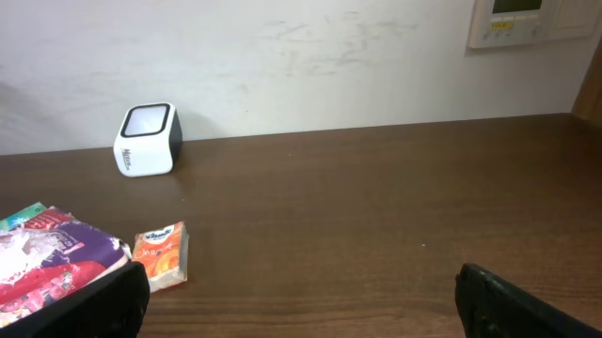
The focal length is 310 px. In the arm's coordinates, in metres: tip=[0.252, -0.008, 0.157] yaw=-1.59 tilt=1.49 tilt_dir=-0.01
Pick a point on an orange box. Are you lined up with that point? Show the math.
Orange box: pixel (162, 244)
Going straight down, the gripper lands: below the image
Gap right in the image ≈ -0.159 m
Gap up in the image ≈ 0.177 m
Image right, in the arm's axes = (cos(yaw), sin(yaw)) = (cos(-1.59), sin(-1.59)) = (-0.019, -1.000)
Image up, in the arm's axes = (-sin(yaw), cos(yaw)) = (1.000, -0.019)
Move = gap right · image right + gap up · image up = -0.159 · (-0.019, -1.000) + 0.177 · (1.000, -0.019) = (0.180, 0.156) m
New position = tip + move = (0.252, -0.008) + (0.180, 0.156) = (0.432, 0.148) m
Length of the move = √(0.180² + 0.156²) = 0.238 m
Lined up (within 0.02 m)? 0.238 ≥ 0.02, so no
